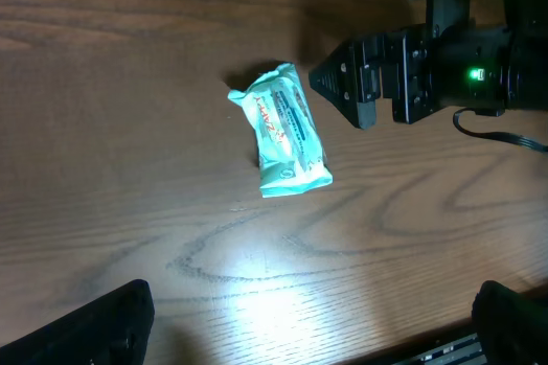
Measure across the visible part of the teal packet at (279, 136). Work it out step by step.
Real size ≈ 11.2 cm
Edge pixels: (260, 78), (298, 193)
Apparent size = sqrt((298 - 260)^2 + (193 - 78)^2) = 121 px
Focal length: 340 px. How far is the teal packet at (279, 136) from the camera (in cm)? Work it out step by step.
Depth = focal length * real size / apparent size = 340 * 11.2 / 121 = 31.5 cm
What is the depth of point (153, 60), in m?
0.31
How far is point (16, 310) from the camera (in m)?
0.30
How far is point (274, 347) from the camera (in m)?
0.37
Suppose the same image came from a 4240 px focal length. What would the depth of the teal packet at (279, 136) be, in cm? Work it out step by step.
Depth = focal length * real size / apparent size = 4240 * 11.2 / 121 = 392.5 cm
